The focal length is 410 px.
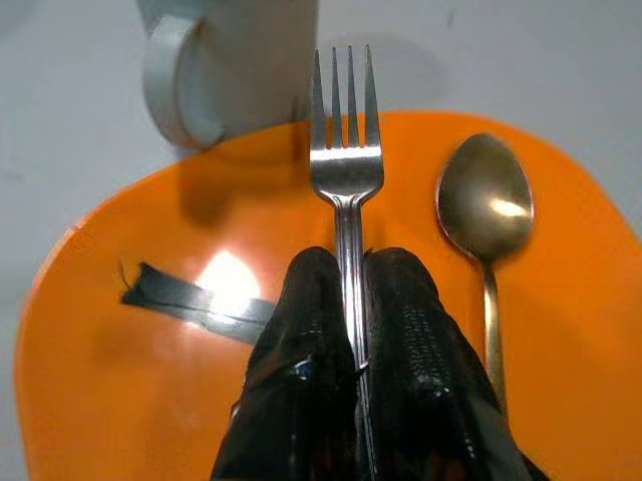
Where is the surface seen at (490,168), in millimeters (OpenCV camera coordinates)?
(70, -28, 168)

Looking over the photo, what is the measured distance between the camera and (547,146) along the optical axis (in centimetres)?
19.0

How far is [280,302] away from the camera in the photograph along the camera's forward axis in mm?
79

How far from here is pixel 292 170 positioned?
182mm

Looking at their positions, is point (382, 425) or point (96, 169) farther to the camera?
point (96, 169)

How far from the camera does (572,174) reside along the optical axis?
7.22 inches

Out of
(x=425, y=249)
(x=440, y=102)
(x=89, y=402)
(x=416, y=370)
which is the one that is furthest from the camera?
(x=440, y=102)

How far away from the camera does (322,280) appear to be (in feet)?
0.267

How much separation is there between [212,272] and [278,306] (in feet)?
0.280

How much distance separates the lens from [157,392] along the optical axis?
0.132m

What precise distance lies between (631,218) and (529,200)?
2.51 inches

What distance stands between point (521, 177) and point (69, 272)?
17.8 cm

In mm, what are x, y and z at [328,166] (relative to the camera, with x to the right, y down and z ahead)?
(2, -21, 122)

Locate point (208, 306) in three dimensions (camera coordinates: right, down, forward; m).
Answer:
(-0.042, 0.026, 0.150)

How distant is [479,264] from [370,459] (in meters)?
0.106

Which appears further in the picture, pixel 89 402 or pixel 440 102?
pixel 440 102

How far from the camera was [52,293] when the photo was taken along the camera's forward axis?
0.136 metres

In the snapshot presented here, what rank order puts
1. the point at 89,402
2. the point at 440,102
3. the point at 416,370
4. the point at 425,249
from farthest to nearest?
the point at 440,102 > the point at 425,249 > the point at 89,402 > the point at 416,370

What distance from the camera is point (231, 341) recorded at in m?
0.144

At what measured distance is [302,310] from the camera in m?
0.072

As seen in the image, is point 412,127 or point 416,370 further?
point 412,127

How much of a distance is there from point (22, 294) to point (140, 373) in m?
0.059

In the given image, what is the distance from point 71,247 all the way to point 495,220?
15.8 cm
